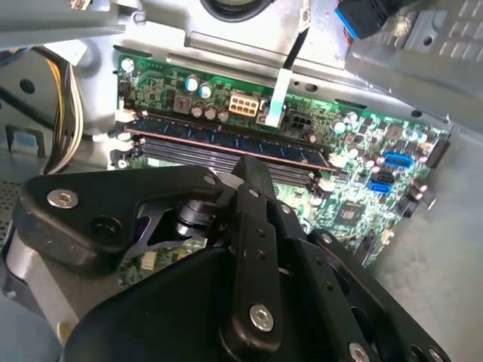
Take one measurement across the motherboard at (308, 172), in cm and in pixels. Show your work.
Actual span: about 23.4 cm
Edges: (125, 128), (433, 203)
Span in the image = sqrt((433 - 125)^2 + (203 - 128)^2) = 317 px
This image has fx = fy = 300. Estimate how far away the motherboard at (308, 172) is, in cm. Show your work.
Distance from the camera = focal length * actual span / span in the image = 300 * 23.4 / 317 = 22.1 cm
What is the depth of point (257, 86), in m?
0.201
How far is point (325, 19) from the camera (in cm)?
19.7
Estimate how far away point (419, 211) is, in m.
0.243
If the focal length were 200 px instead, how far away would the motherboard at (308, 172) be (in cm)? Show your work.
Distance from the camera = focal length * actual span / span in the image = 200 * 23.4 / 317 = 14.8 cm
